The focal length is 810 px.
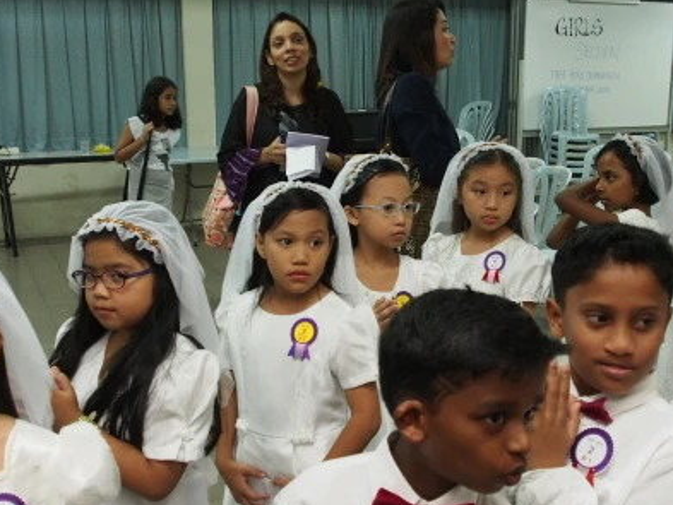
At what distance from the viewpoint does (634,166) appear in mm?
2634

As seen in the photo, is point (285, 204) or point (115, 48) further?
point (115, 48)

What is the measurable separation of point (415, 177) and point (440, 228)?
198 millimetres

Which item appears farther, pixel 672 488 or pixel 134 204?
pixel 134 204

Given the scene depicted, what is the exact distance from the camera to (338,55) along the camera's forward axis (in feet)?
25.1

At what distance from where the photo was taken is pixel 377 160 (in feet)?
7.03

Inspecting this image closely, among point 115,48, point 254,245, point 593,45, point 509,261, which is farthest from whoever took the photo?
point 593,45

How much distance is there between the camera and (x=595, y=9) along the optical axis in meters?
8.56

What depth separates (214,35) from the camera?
7.24 metres

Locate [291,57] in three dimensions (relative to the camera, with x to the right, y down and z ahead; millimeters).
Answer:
(-143, -639, 2681)

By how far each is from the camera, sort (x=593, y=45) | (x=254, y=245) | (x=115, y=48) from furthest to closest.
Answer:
(x=593, y=45)
(x=115, y=48)
(x=254, y=245)

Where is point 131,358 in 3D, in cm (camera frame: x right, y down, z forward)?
(-35, 18, 142)

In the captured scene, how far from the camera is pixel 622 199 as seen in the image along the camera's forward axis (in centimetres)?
268

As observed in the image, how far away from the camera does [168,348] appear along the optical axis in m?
1.45

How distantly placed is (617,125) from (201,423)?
8.39m

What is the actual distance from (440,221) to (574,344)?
1.39 metres

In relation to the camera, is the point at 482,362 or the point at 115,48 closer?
the point at 482,362

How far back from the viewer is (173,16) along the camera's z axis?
7.07 m

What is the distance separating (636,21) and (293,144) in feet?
24.7

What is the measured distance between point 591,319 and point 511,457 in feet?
1.03

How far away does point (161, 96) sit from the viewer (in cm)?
576

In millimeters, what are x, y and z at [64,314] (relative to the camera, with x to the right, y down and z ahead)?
(-1557, 355, 4743)

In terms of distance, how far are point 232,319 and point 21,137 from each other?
18.3 ft
